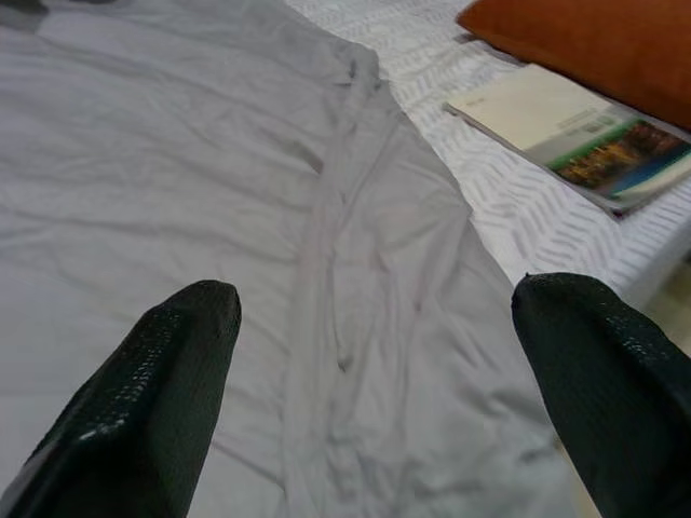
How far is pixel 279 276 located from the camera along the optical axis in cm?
37.3

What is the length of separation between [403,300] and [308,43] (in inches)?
21.49

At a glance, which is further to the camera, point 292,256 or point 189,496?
point 292,256

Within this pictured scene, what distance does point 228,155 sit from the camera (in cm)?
49.2

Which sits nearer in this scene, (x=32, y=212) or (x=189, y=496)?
(x=189, y=496)

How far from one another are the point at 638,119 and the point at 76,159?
2.353 feet

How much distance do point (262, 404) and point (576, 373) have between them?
252 mm

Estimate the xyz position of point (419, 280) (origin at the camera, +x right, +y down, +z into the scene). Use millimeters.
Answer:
(53, 17, 323)

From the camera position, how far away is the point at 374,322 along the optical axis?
0.988 feet

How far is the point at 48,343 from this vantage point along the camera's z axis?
326 millimetres

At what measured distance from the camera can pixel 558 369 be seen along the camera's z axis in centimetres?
8.4

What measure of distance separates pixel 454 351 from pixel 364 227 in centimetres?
12.3

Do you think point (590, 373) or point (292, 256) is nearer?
point (590, 373)

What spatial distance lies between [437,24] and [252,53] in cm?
37.3

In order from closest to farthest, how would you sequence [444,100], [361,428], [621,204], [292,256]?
[361,428] < [292,256] < [621,204] < [444,100]

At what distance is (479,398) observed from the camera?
28.7cm

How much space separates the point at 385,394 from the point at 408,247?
0.387 ft

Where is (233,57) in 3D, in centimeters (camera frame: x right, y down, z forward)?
(-17.1, -29.8, 64.3)

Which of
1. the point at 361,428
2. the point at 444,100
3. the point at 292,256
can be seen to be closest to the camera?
the point at 361,428

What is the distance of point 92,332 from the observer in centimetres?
33.2

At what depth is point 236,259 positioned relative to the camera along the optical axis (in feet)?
1.27

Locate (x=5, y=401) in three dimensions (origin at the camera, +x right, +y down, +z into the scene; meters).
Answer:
(-0.235, 0.099, 0.295)

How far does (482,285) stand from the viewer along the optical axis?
0.35 m
